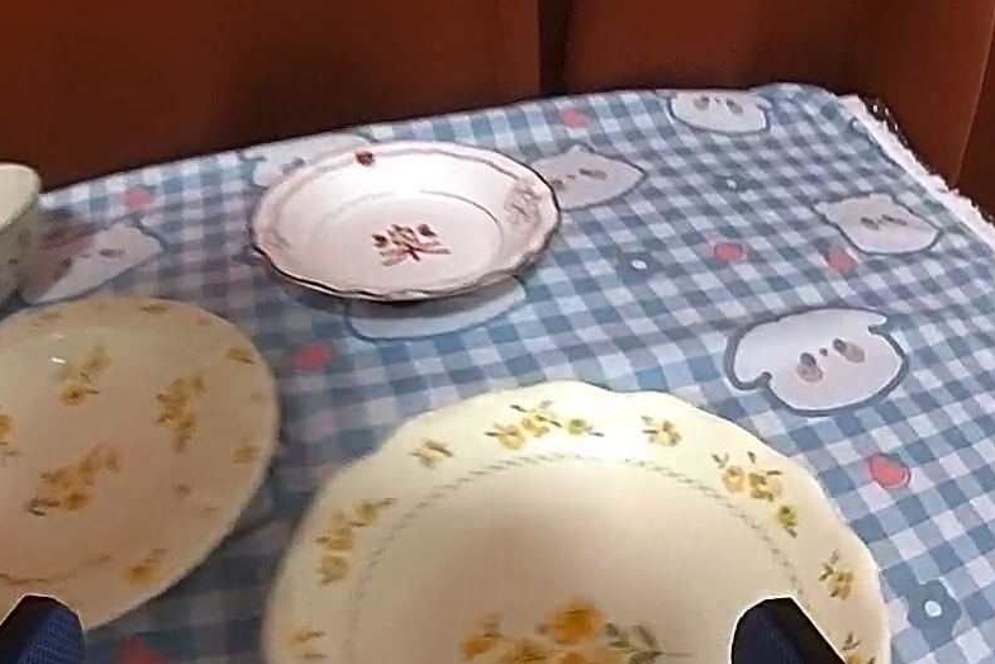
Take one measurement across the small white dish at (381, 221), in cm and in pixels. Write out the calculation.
Real size ≈ 17.5 cm
Edges: (253, 221), (557, 221)
Apparent size = 557 - 253 = 304 px
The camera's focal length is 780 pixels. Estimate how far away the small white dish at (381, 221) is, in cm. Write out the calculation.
Depth = focal length × real size / apparent size = 780 × 17.5 / 304 = 44.9 cm
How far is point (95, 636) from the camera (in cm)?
28.1
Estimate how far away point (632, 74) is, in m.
0.61
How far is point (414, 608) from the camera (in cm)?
27.6
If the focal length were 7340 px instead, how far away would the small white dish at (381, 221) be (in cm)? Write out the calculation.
Depth = focal length × real size / apparent size = 7340 × 17.5 / 304 = 422.5 cm
